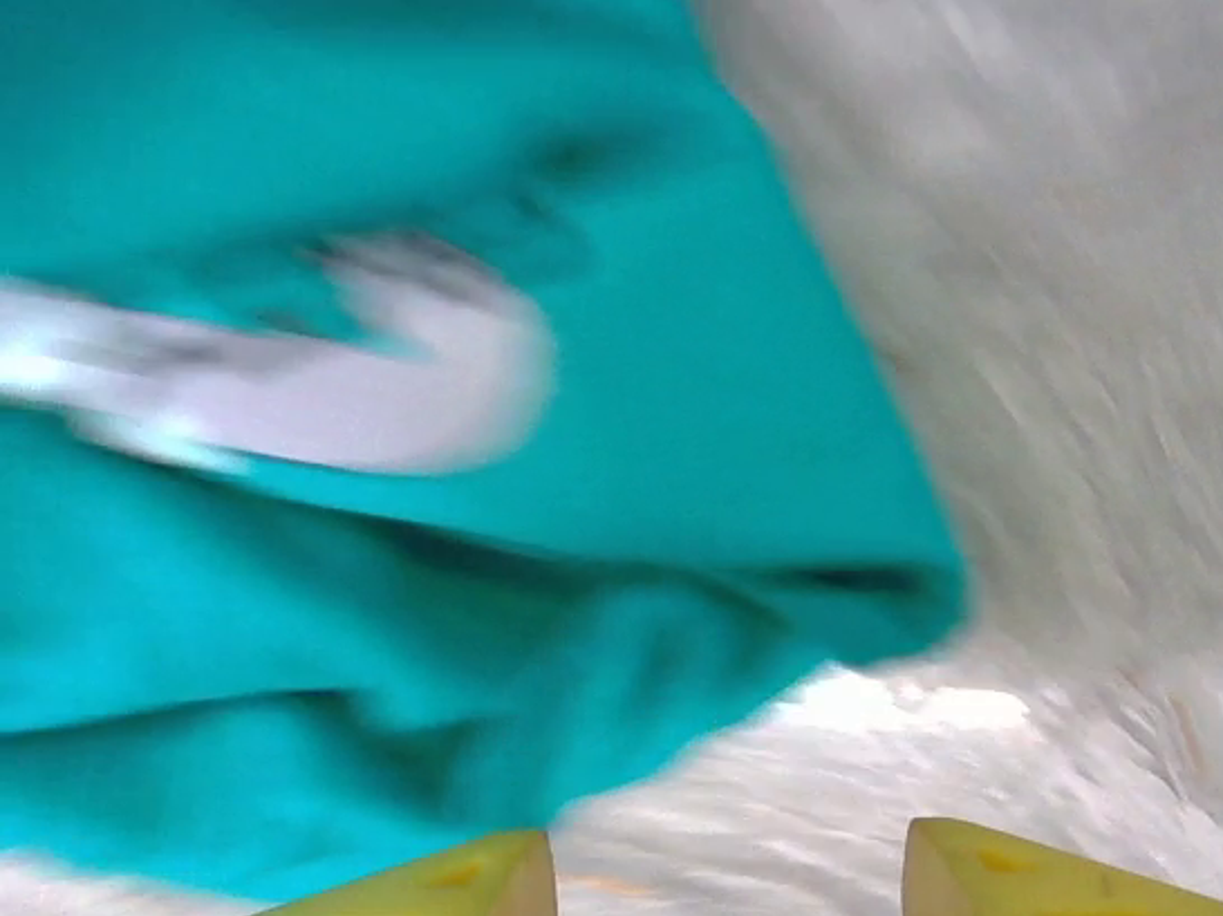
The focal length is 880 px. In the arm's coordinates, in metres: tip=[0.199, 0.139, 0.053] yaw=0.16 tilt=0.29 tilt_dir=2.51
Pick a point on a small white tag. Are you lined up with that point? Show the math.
Small white tag: pixel (489, 357)
Going straight down, the gripper lands at: (784, 703)
Error right in the picture ≈ -0.039 m
Error up in the picture ≈ 0.053 m
Picture right, in the arm's axes = (cos(yaw), sin(yaw)) = (cos(0.16), sin(0.16)) = (0.987, 0.159)
Picture up, in the arm's axes = (-sin(yaw), cos(yaw)) = (-0.159, 0.987)
Move = error right × picture right + error up × picture up = -0.039 × (0.987, 0.159) + 0.053 × (-0.159, 0.987) = (-0.047, 0.046) m
New position = tip + move = (0.199, 0.139) + (-0.047, 0.046) = (0.152, 0.185) m
Length of the move = √((-0.047)² + 0.046²) = 0.066 m
Lined up (within 0.02 m)? 0.066 ≥ 0.02, so no
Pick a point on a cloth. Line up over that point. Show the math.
Cloth: pixel (292, 679)
Going straight down, the gripper lands at: (784, 703)
Error right in the picture ≈ -0.075 m
Error up in the picture ≈ 0.004 m
Picture right, in the arm's axes = (cos(yaw), sin(yaw)) = (cos(0.16), sin(0.16)) = (0.987, 0.159)
Picture up, in the arm's axes = (-sin(yaw), cos(yaw)) = (-0.159, 0.987)
Move = error right × picture right + error up × picture up = -0.075 × (0.987, 0.159) + 0.004 × (-0.159, 0.987) = (-0.075, -0.008) m
New position = tip + move = (0.199, 0.139) + (-0.075, -0.008) = (0.124, 0.131) m
Length of the move = √((-0.075)² + (-0.008)²) = 0.075 m
Lined up before moving (within 0.02 m)? 0.075 ≥ 0.02, so no
